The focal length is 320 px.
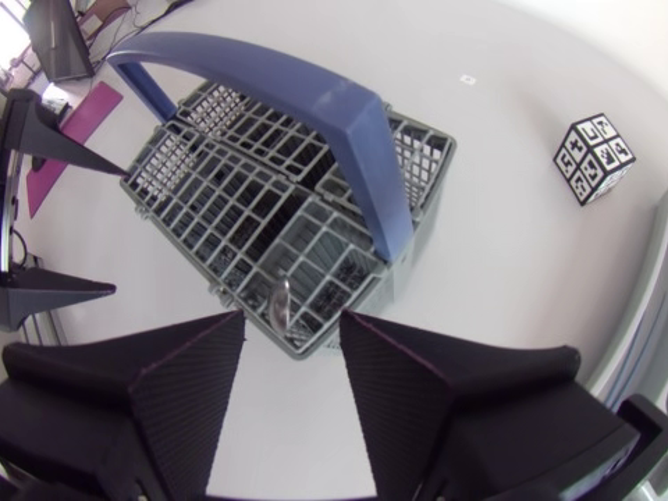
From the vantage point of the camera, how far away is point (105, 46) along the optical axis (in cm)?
72.7

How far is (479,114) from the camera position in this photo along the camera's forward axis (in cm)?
30.7

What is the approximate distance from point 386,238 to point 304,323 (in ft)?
0.19

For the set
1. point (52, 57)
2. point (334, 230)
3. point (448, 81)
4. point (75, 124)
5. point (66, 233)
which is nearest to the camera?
point (334, 230)

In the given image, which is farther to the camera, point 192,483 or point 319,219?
point 319,219

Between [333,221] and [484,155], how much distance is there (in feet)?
0.72

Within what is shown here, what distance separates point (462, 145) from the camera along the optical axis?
29.8cm

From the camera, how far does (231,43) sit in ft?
0.29

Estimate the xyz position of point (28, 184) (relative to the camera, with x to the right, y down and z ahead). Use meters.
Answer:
(-0.784, -0.163, 0.518)

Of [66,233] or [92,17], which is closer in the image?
[66,233]

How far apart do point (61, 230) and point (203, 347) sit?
54.2cm

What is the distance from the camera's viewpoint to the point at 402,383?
0.07 m

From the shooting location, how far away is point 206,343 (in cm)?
8.5

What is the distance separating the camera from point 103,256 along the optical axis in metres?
0.35

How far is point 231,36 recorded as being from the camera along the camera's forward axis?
47.9cm

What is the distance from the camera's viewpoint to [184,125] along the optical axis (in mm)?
219

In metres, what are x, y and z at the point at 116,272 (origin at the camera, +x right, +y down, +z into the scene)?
(-0.278, 0.032, 0.338)

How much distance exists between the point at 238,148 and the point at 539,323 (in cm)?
27.6

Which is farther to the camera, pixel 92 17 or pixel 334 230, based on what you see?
pixel 92 17

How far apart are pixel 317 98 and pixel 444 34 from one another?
436 millimetres

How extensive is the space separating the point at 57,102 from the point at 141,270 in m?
0.82

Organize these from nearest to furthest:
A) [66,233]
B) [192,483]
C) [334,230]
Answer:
[192,483], [334,230], [66,233]

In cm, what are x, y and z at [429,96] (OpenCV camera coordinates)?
(11.6, -17.7, 32.9)
